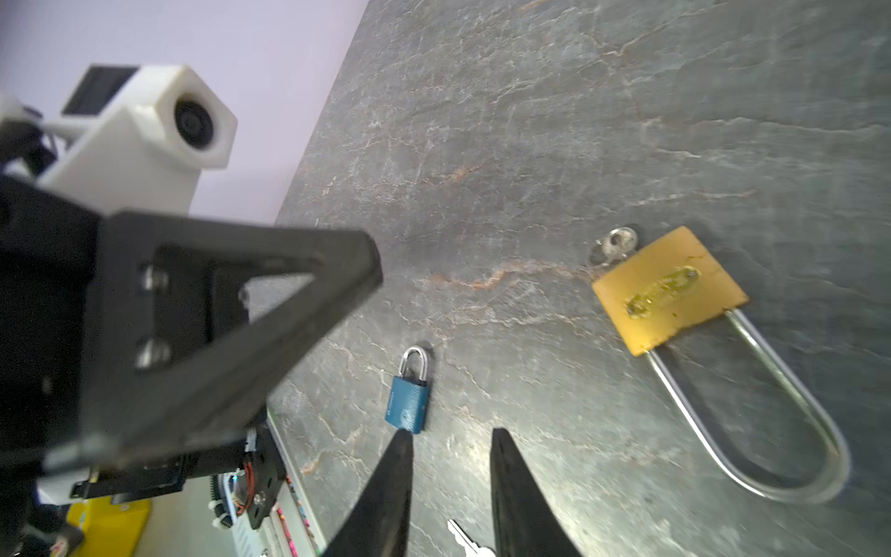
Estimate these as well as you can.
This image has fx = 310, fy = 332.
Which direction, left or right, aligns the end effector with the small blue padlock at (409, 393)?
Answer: left
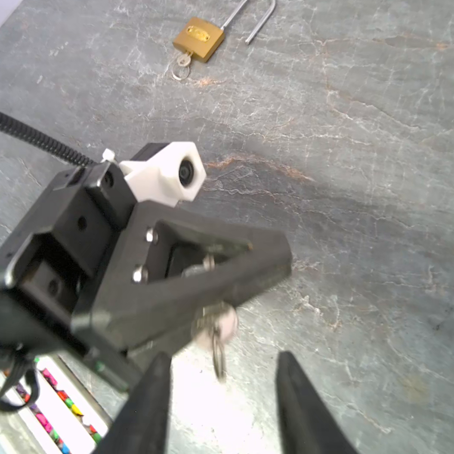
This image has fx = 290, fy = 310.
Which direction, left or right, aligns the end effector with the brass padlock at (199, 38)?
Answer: left
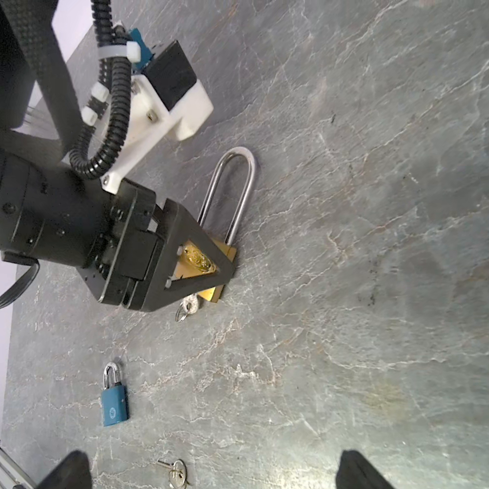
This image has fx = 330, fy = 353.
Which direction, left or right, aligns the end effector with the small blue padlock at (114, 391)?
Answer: left
